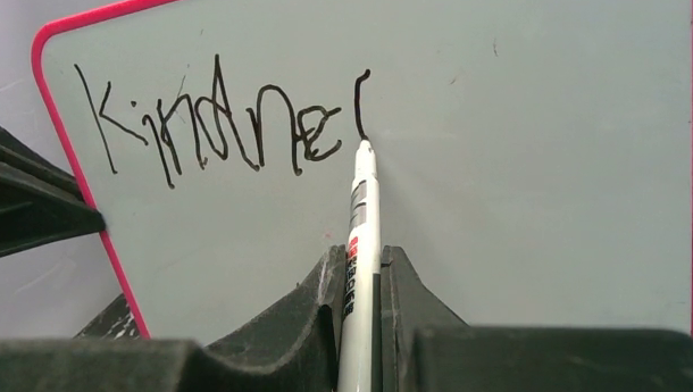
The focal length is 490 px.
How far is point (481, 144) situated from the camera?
188 millimetres

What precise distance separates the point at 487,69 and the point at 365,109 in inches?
2.04

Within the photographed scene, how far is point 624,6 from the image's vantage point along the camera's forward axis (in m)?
0.152

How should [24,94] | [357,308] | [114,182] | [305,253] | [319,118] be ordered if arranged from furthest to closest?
1. [24,94]
2. [114,182]
3. [305,253]
4. [319,118]
5. [357,308]

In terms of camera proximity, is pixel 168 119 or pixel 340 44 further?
pixel 168 119

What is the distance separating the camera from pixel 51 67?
258 millimetres

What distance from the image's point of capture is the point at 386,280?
0.110 m

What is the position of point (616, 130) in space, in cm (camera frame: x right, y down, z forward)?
(9.6, -2.3, 16.6)

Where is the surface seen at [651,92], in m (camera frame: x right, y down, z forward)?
(0.103, -0.035, 0.157)

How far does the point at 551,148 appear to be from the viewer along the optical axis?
178 mm

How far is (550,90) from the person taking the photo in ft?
0.560

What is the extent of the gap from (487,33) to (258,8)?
0.307 ft

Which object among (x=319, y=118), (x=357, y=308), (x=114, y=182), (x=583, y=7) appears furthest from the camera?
(x=114, y=182)

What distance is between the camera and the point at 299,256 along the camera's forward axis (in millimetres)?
242

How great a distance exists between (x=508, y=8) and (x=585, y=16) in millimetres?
26

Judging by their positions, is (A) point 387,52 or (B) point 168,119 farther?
(B) point 168,119

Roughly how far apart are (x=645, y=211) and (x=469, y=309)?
85mm

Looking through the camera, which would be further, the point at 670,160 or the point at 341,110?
the point at 341,110

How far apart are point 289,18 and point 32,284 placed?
28.16 inches

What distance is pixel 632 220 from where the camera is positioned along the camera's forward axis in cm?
17.5

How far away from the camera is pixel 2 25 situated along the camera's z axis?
0.675m

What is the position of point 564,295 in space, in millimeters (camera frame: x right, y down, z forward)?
(91, 42, 198)

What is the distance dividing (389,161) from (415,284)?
10.6cm
